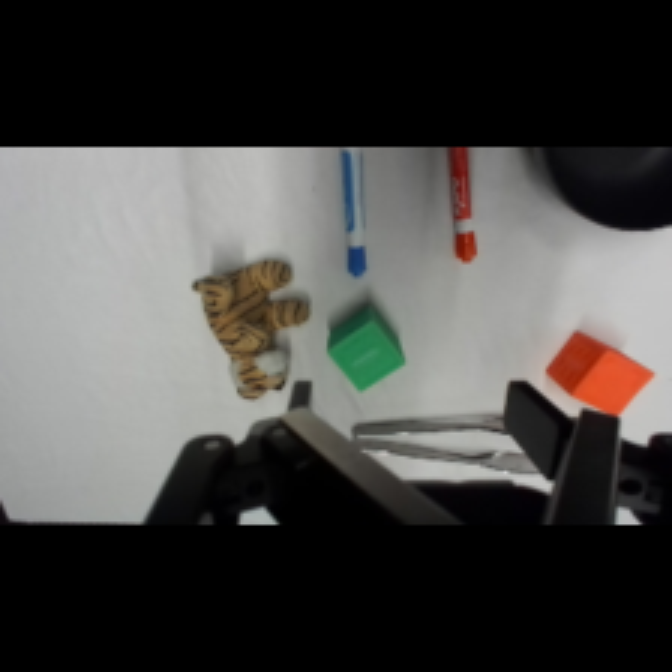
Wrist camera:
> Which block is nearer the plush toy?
The green block
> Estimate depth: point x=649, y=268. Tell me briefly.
35.2 centimeters.
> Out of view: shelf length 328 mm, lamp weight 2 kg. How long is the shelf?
The shelf is 328 mm long.
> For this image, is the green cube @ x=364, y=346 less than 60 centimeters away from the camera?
Yep.
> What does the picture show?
A robot gripper is over a white surface with a striped plush toy, two markers, two colored blocks, metal tongs and a round black object.
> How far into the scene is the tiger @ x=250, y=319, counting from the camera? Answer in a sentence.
It's about 34.5 centimeters away.
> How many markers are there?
Two markers
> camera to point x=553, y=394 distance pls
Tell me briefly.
Depth: 40.5 centimeters.
